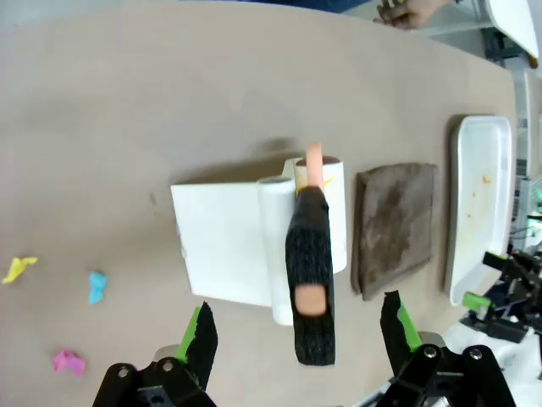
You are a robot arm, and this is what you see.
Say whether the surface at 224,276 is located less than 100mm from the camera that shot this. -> no
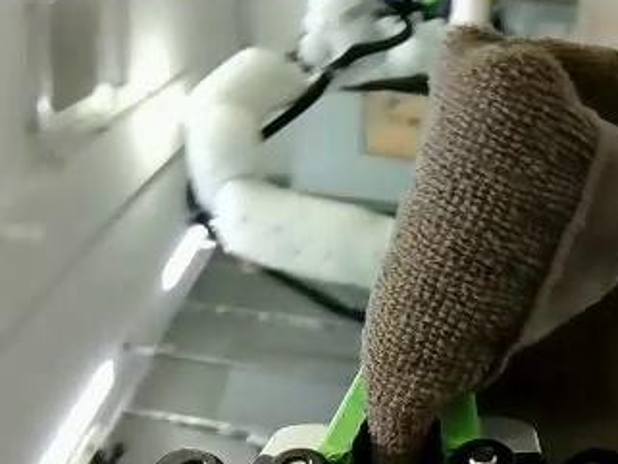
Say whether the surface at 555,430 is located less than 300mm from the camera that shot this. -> yes
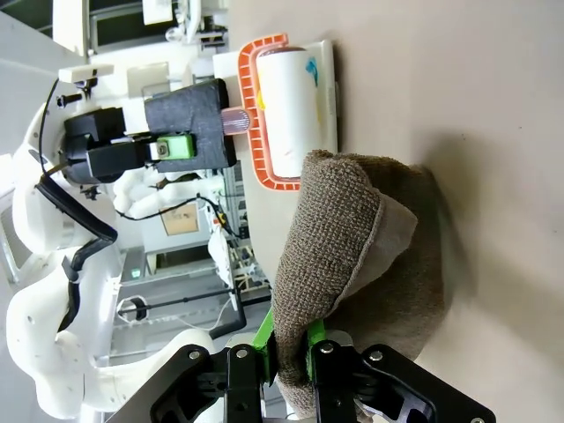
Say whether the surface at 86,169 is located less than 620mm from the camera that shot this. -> yes
